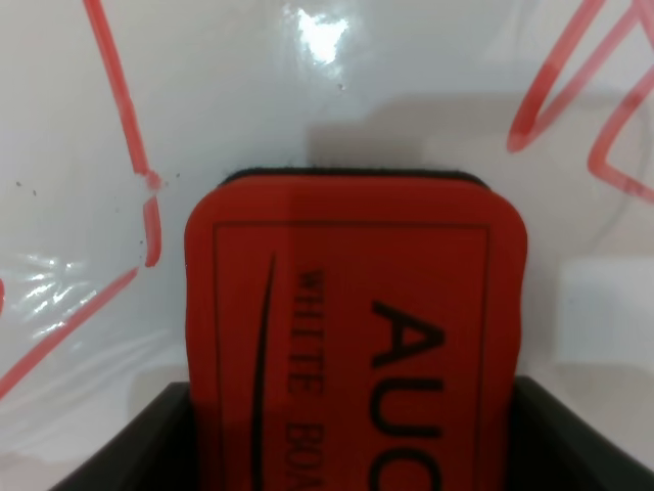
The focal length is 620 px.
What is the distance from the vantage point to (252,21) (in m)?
0.110

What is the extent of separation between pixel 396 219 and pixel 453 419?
0.034m

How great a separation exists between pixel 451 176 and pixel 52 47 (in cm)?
7.5

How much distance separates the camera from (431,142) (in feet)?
0.371

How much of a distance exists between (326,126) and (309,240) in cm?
2.7

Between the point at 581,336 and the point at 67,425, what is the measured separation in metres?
0.102

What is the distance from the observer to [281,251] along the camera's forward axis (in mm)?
97

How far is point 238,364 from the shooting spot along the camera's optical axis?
10.0cm

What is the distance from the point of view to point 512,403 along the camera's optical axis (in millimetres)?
101

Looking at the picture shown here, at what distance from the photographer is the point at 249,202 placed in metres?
0.097

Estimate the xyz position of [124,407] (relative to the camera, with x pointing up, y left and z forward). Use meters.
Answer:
(-0.033, 0.040, 0.125)

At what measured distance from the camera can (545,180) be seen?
114 mm

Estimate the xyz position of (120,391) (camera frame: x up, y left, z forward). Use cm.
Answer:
(-3.0, 4.1, 12.4)

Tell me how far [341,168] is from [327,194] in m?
0.020

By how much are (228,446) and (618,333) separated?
7.5cm

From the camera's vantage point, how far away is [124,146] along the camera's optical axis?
0.116 meters

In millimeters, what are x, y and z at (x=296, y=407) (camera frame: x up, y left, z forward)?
(-27, 5, 100)

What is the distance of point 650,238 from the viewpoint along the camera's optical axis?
0.379 feet
